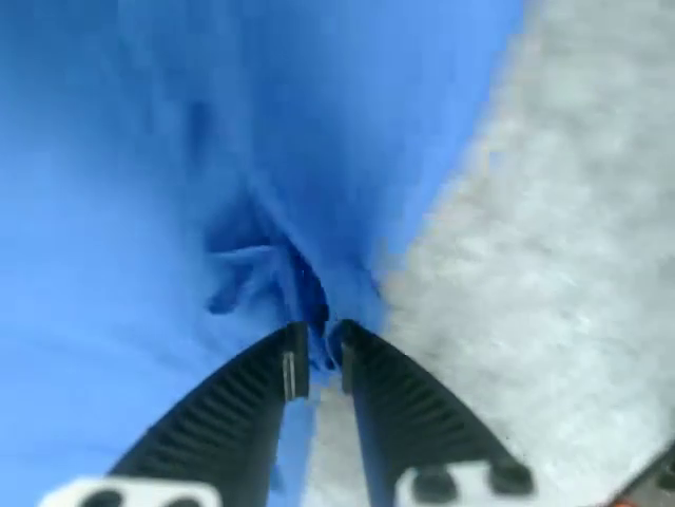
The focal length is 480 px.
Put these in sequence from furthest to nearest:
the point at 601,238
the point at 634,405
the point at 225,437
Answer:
1. the point at 634,405
2. the point at 601,238
3. the point at 225,437

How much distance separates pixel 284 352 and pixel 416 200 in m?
0.05

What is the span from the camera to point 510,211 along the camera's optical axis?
123 millimetres

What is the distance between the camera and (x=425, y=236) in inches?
4.80

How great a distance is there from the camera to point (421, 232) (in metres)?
0.12

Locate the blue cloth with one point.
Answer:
(159, 158)

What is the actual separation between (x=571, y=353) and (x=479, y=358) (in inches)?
1.25

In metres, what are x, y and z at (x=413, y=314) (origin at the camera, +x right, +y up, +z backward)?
(0.026, -0.020, -0.148)

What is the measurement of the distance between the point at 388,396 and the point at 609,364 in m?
0.11

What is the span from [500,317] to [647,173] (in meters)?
0.06

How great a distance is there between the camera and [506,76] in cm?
9.9

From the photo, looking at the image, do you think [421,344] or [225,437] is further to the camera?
[421,344]

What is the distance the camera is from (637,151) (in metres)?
0.11

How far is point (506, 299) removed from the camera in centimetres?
14.6

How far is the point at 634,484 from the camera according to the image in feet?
0.71

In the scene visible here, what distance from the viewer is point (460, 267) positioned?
0.14m

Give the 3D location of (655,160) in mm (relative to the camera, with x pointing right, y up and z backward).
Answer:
(78, 21, -115)

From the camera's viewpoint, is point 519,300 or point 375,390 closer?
point 375,390
